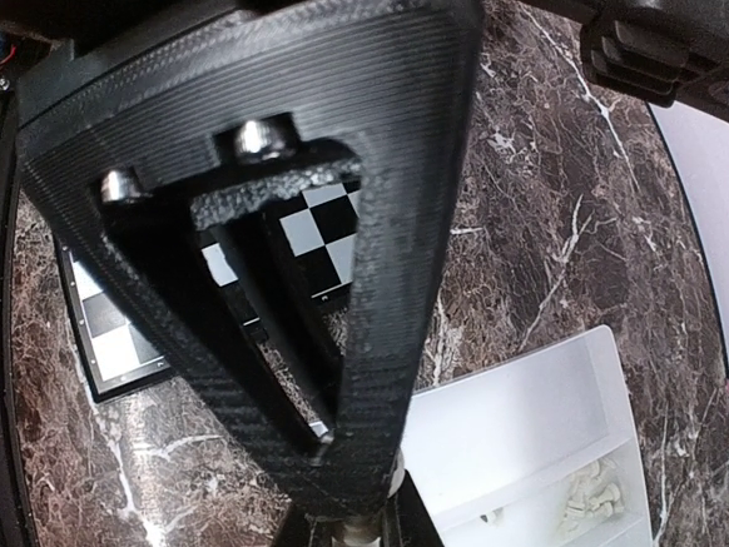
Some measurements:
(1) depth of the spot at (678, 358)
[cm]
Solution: 35.6 centimetres
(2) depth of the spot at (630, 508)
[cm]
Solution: 29.2 centimetres
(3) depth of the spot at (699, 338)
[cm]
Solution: 36.6 centimetres
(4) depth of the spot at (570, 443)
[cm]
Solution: 31.7 centimetres
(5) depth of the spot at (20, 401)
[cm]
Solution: 26.1 centimetres
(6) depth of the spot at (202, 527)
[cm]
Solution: 26.5 centimetres
